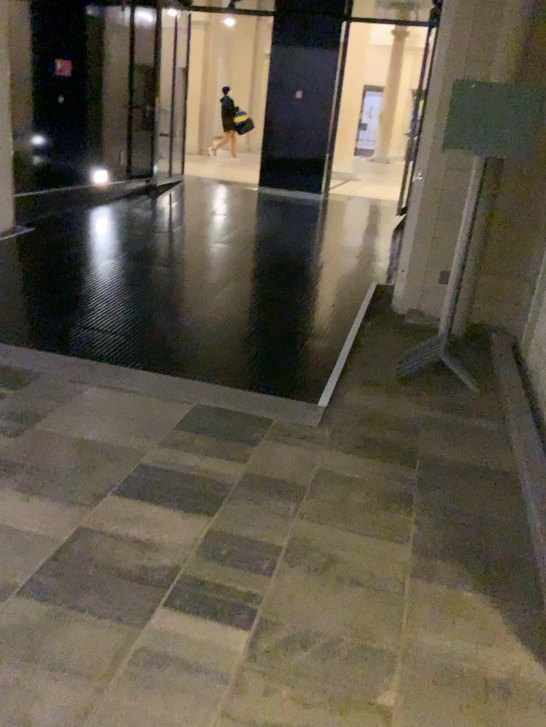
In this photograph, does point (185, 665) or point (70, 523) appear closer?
point (185, 665)

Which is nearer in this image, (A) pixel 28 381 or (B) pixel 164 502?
(B) pixel 164 502

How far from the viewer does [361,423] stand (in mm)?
3471

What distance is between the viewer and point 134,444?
9.86 feet

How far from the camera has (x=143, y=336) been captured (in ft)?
14.1

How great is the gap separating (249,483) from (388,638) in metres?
0.96

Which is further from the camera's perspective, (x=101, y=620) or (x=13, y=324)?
(x=13, y=324)

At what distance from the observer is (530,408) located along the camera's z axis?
388 cm

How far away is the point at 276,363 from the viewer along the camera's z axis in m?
4.14

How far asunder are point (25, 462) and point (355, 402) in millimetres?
1819

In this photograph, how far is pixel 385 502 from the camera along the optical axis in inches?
109

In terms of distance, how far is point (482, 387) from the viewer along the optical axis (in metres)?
4.08

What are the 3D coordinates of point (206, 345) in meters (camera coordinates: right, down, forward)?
(-0.44, -0.12, 4.27)

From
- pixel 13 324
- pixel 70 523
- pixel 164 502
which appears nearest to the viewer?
pixel 70 523

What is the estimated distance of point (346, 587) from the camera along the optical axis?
223cm

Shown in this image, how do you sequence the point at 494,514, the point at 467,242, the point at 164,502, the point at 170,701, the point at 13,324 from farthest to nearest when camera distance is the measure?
the point at 467,242
the point at 13,324
the point at 494,514
the point at 164,502
the point at 170,701

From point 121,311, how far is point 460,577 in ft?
10.1

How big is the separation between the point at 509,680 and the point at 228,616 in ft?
2.82

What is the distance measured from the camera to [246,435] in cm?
321

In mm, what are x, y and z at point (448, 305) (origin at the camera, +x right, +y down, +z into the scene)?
(1161, -381, 4258)

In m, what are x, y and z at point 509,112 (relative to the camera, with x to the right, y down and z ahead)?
(1.36, -1.45, 3.70)

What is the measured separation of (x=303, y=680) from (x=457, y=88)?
3.29 m

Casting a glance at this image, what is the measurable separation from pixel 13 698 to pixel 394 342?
3.58 m
